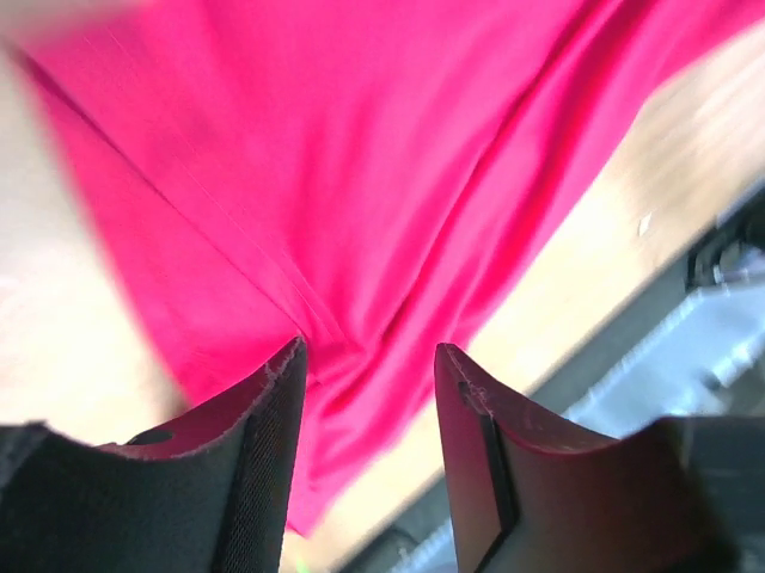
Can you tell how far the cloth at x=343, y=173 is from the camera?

8.5 in

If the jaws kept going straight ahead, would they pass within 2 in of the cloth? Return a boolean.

true

